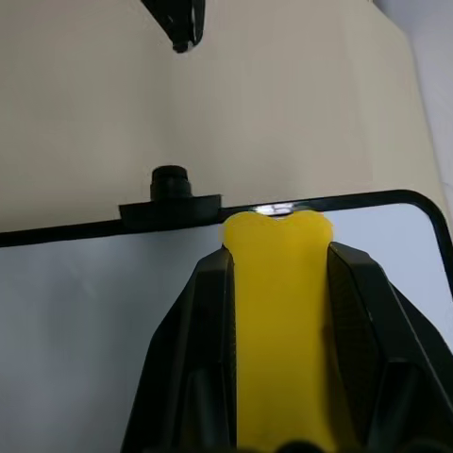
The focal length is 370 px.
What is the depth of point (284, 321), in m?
0.089
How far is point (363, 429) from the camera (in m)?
0.069
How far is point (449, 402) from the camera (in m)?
0.057
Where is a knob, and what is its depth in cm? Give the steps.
Location: (170, 179)
Endpoints: (151, 184), (188, 180)
Size in the image = √((188 − 151)² + (184 − 180)²) = 37 px
Physical size ≈ 1.1 cm
Depth = focal length × physical size ÷ size in the image = 370 × 1.1 ÷ 37 = 11.0 cm
